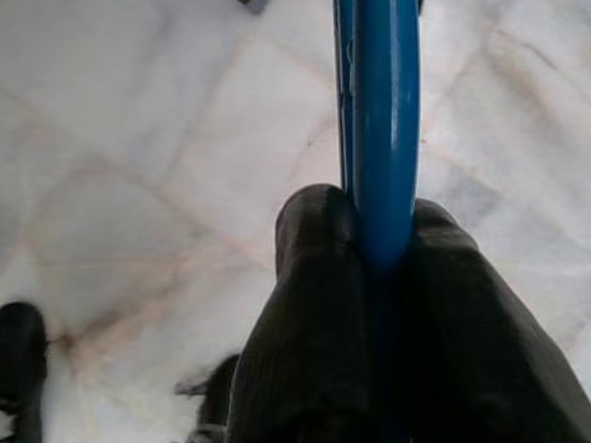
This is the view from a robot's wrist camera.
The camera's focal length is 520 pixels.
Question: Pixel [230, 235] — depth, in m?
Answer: 0.652 metres

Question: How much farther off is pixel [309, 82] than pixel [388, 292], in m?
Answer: 0.604 metres

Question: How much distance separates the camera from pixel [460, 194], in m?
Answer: 0.679 metres

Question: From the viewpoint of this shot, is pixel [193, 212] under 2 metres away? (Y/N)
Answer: Y

